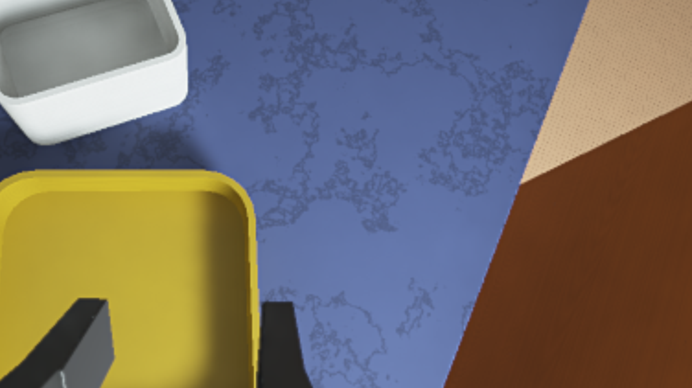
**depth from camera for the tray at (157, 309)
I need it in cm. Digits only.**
40.2

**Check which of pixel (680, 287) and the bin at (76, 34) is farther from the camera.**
pixel (680, 287)

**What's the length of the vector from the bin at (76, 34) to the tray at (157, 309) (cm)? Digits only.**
25.7

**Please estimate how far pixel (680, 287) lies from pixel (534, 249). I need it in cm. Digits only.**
33.7

